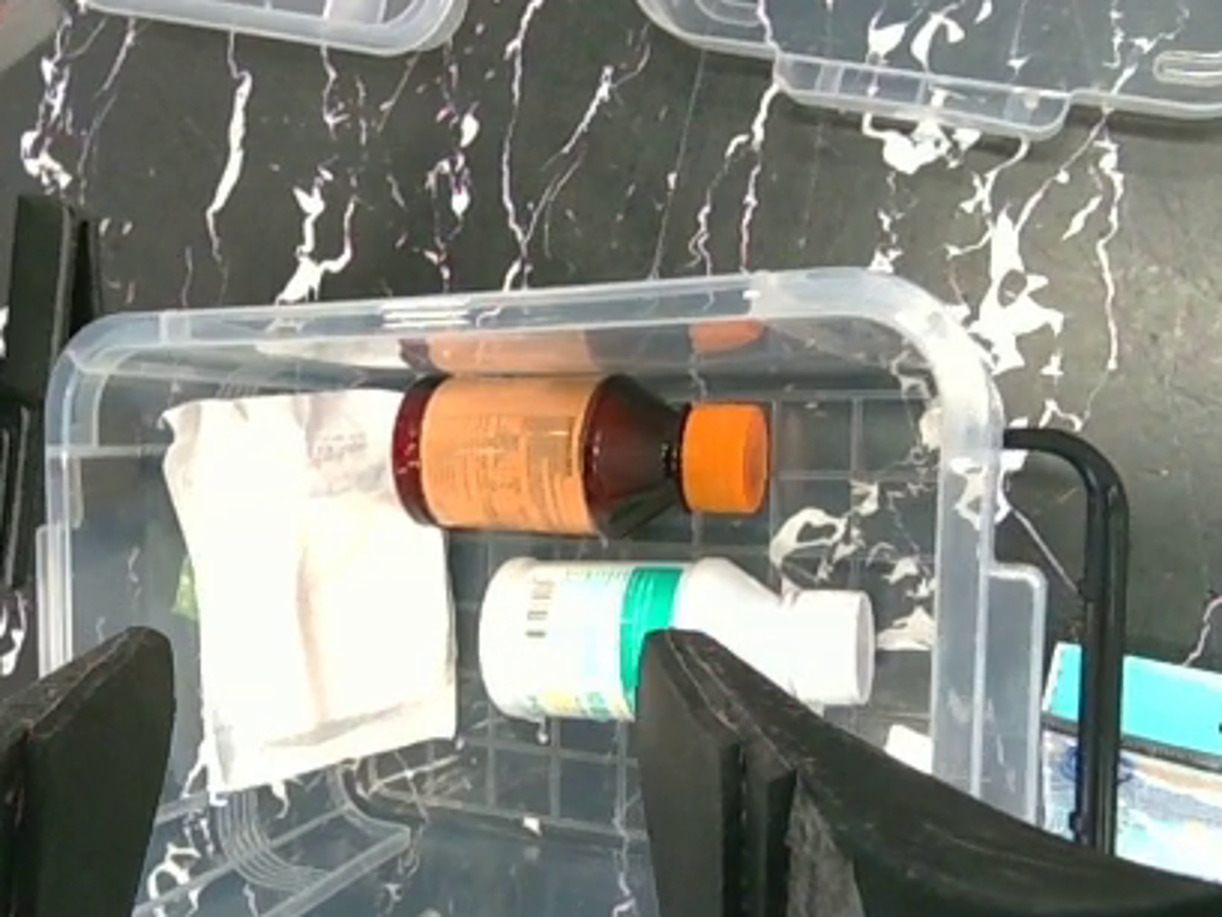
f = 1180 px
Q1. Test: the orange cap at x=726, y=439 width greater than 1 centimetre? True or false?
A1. True.

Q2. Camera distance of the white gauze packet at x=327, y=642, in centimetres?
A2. 33 centimetres.

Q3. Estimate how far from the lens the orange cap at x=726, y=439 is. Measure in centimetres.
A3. 30 centimetres.

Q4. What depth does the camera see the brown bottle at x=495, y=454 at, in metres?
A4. 0.32 metres.

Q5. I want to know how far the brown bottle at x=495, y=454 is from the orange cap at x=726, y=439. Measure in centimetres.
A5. 6 centimetres.

